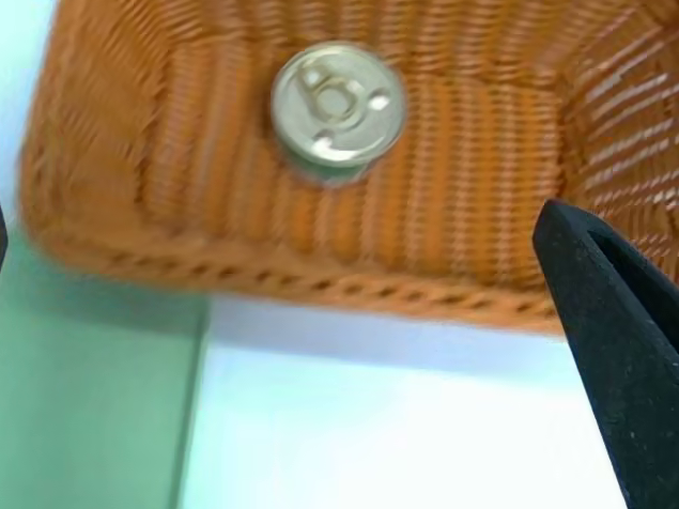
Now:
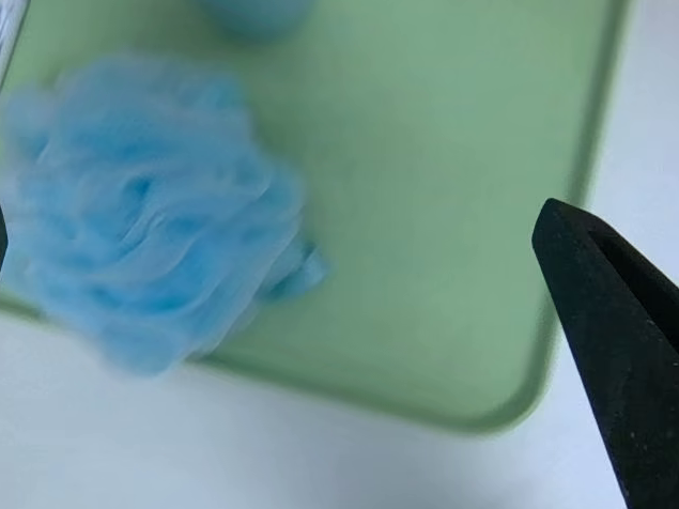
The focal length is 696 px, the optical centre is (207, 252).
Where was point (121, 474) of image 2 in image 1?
out of view
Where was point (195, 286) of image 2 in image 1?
out of view
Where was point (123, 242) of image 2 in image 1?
out of view
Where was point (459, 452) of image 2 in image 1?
out of view
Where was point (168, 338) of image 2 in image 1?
out of view
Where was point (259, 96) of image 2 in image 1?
out of view
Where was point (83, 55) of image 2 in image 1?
out of view
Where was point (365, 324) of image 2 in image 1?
out of view
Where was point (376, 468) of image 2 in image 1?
out of view
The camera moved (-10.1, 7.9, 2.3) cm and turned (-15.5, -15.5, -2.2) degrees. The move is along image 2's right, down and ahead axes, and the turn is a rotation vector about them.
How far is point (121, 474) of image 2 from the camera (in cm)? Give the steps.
Same point in image 1: out of view, so can't triangulate
Depth ~ 37.5 cm
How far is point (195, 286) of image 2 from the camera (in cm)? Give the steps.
Same point in image 1: out of view, so can't triangulate
Depth ~ 28.6 cm
